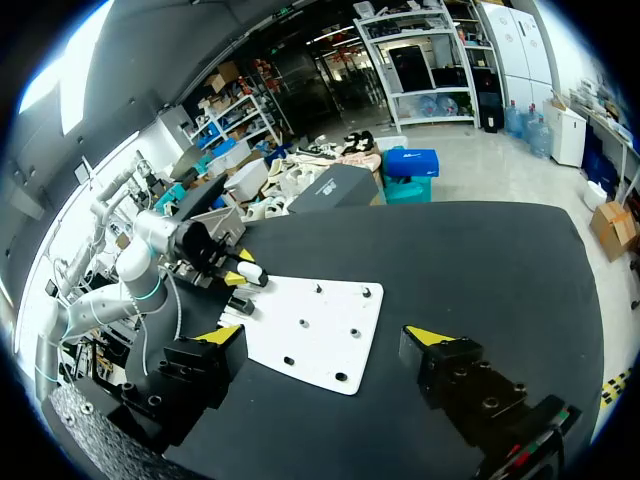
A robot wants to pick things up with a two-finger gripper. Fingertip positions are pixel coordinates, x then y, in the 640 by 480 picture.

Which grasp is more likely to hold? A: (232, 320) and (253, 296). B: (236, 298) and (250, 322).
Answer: A

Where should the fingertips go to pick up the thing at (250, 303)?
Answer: [[229, 310], [262, 309]]

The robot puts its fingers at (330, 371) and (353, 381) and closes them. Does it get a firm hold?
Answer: No

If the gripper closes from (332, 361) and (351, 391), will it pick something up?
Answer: No

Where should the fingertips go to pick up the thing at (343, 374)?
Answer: [[340, 388], [343, 364]]

